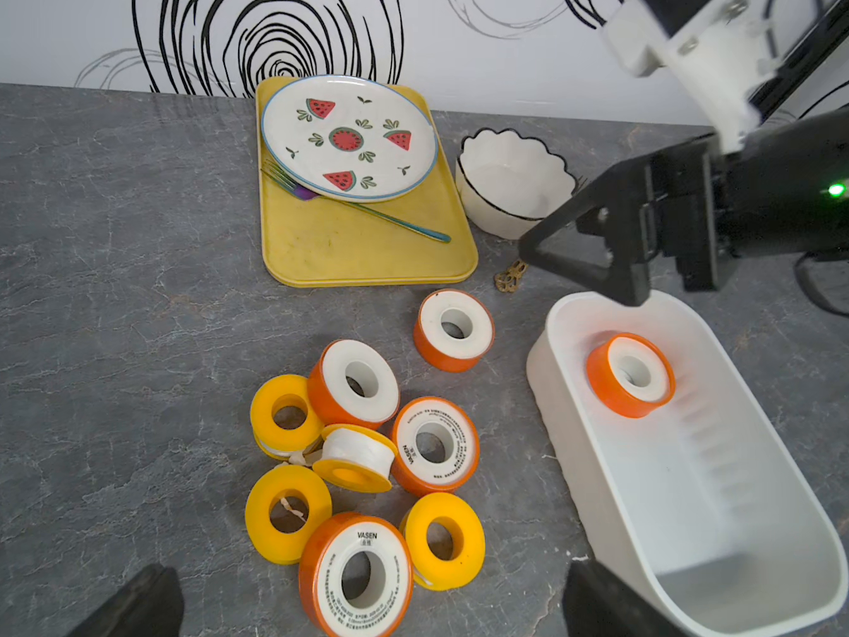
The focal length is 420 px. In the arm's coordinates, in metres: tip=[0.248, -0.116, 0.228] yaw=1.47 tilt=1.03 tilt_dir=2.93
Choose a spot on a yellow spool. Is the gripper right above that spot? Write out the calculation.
Yellow spool: pixel (288, 482)
Where the gripper would land: (315, 604)
Offset right in the image ~ -0.022 m
Offset up in the image ~ 0.070 m
Image right, in the arm's axes = (cos(yaw), sin(yaw)) = (cos(1.47), sin(1.47)) = (0.101, 0.995)
Image up, in the arm's axes = (-sin(yaw), cos(yaw)) = (-0.995, 0.101)
Move = offset right * image right + offset up * image up = -0.022 * (0.101, 0.995) + 0.070 * (-0.995, 0.101) = (-0.072, -0.015) m
New position = tip + move = (0.248, -0.116) + (-0.072, -0.015) = (0.176, -0.131) m
Length of the move = sqrt((-0.072)**2 + (-0.015)**2) = 0.074 m
Lined up (within 0.02 m)? 0.074 >= 0.02, so no
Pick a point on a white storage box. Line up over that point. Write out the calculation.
White storage box: pixel (705, 521)
Where the gripper would land: (315, 604)
Offset right in the image ~ 0.325 m
Offset up in the image ~ 0.058 m
Image right, in the arm's axes = (cos(yaw), sin(yaw)) = (cos(1.47), sin(1.47)) = (0.101, 0.995)
Image up, in the arm's axes = (-sin(yaw), cos(yaw)) = (-0.995, 0.101)
Move = offset right * image right + offset up * image up = 0.325 * (0.101, 0.995) + 0.058 * (-0.995, 0.101) = (-0.025, 0.329) m
New position = tip + move = (0.248, -0.116) + (-0.025, 0.329) = (0.223, 0.213) m
Length of the move = sqrt((-0.025)**2 + 0.329**2) = 0.330 m
Lined up to begin with (within 0.02 m)? 0.330 >= 0.02, so no
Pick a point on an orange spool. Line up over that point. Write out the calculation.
Orange spool: pixel (629, 371)
Where the gripper would land: (315, 604)
Offset right in the image ~ 0.291 m
Offset up in the image ~ 0.183 m
Image right, in the arm's axes = (cos(yaw), sin(yaw)) = (cos(1.47), sin(1.47)) = (0.101, 0.995)
Image up, in the arm's axes = (-sin(yaw), cos(yaw)) = (-0.995, 0.101)
Move = offset right * image right + offset up * image up = 0.291 * (0.101, 0.995) + 0.183 * (-0.995, 0.101) = (-0.153, 0.308) m
New position = tip + move = (0.248, -0.116) + (-0.153, 0.308) = (0.095, 0.192) m
Length of the move = sqrt((-0.153)**2 + 0.308**2) = 0.344 m
Lined up to begin with (within 0.02 m)? 0.344 >= 0.02, so no
